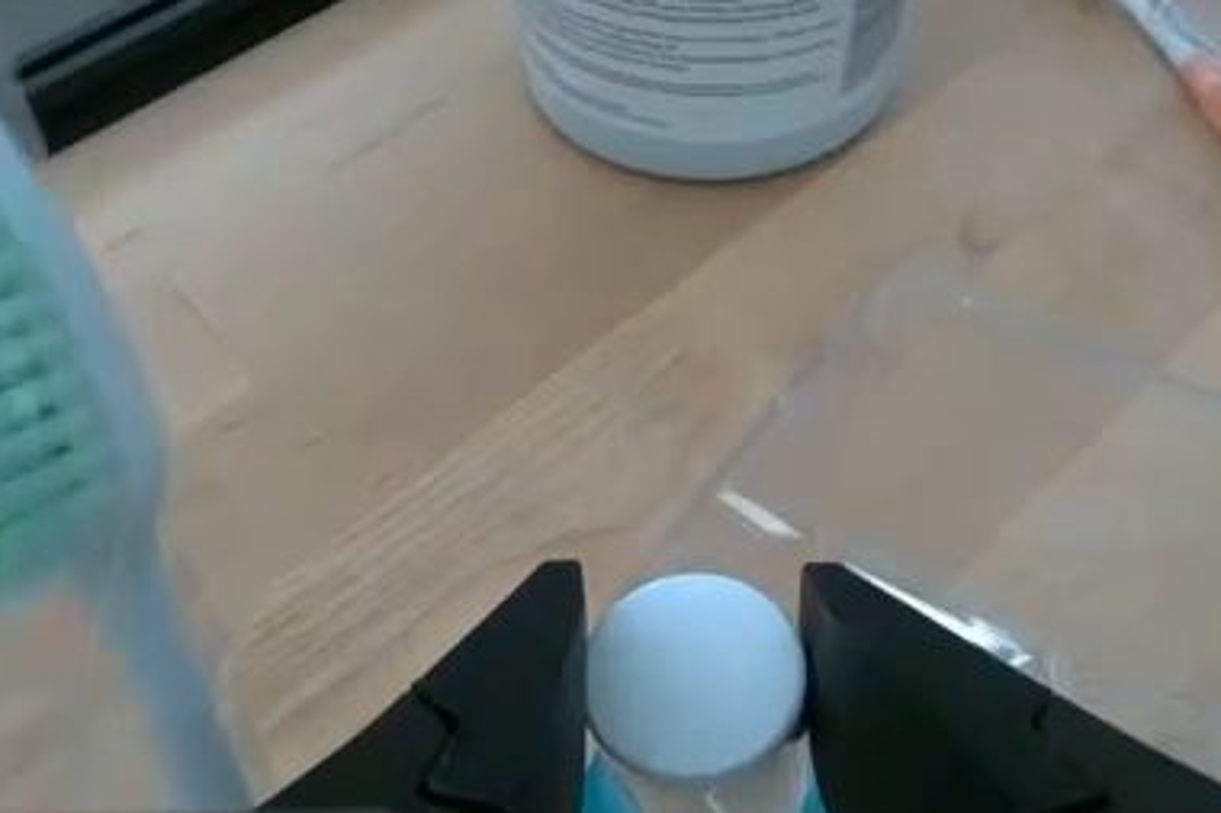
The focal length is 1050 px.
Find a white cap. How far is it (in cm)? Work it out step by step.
Location: (698, 682)
Edge pixels: (697, 576), (697, 782)
Apparent span = 782 - 576 = 206 px
True span: about 2.0 cm
Depth = focal length * true span / apparent span = 1050 * 2.0 / 206 = 10.2 cm
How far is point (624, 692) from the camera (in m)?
0.098
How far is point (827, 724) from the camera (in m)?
0.095
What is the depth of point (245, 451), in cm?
23.3
